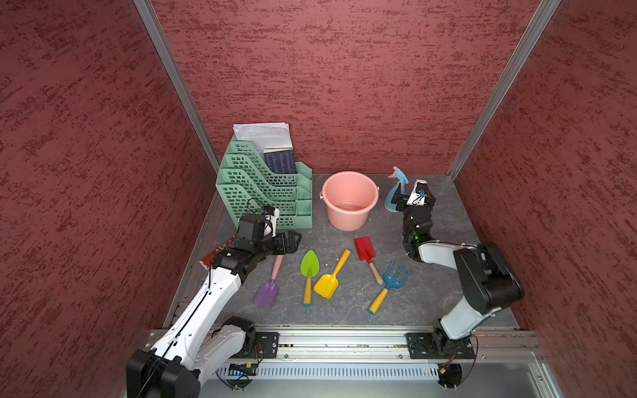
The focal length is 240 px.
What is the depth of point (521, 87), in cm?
83.0
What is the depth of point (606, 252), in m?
0.58
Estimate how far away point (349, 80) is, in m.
0.89
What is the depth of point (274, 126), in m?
1.00
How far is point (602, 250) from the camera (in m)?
0.59
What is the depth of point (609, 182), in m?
0.57
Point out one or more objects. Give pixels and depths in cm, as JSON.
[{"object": "red toy spade wooden handle", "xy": [366, 251], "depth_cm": 96.2}, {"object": "blue toy rake yellow handle", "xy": [390, 283], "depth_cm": 89.4}, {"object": "yellow toy scoop", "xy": [326, 286], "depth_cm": 86.9}, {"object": "green toy trowel", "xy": [310, 262], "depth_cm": 92.7}, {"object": "aluminium base rail", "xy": [318, 345], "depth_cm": 77.1}, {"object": "pink plastic bucket", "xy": [348, 197], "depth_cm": 106.8}]
